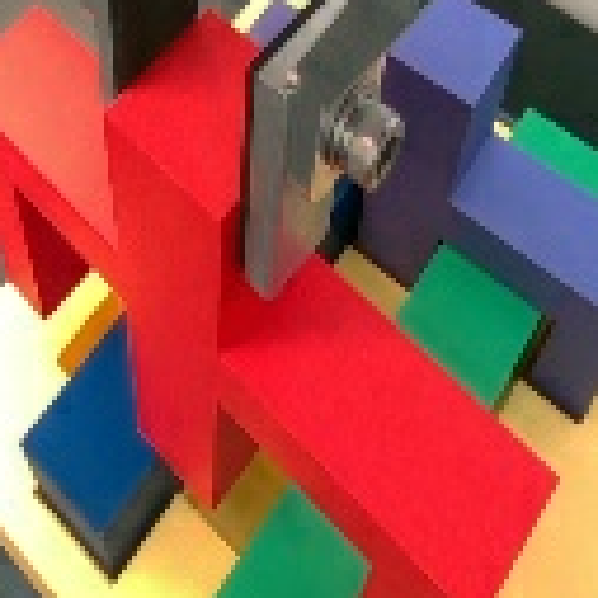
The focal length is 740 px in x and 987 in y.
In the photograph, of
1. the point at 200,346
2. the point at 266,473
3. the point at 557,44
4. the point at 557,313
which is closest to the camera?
the point at 200,346

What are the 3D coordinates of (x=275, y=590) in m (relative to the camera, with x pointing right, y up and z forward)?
(-0.007, -0.063, 0.211)

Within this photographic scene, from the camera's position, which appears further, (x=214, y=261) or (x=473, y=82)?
(x=473, y=82)

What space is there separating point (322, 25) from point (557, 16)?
28.1 cm

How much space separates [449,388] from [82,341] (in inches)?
6.50

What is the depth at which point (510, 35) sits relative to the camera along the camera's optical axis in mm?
245

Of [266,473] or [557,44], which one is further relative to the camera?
[557,44]

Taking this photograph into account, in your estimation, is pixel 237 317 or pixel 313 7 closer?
pixel 313 7

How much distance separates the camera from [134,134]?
13.9 centimetres

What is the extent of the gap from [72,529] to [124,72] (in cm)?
13.4

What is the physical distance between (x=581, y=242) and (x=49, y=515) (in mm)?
188

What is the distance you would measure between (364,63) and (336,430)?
61mm

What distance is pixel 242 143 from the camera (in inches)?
5.56

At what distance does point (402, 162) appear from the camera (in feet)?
0.86

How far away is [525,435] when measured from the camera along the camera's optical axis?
0.27 m

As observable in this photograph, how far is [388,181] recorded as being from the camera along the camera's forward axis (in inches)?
10.65

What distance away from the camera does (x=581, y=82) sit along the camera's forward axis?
0.38 m

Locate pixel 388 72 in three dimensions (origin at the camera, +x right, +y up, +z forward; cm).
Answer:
(2.7, 5.4, 24.4)

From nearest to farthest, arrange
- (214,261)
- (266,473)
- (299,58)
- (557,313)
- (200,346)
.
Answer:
(299,58), (214,261), (200,346), (266,473), (557,313)

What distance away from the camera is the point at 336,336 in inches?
6.42

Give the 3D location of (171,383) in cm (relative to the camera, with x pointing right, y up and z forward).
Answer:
(-3.2, -1.6, 18.4)

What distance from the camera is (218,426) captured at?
181 mm

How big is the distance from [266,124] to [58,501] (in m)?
0.15
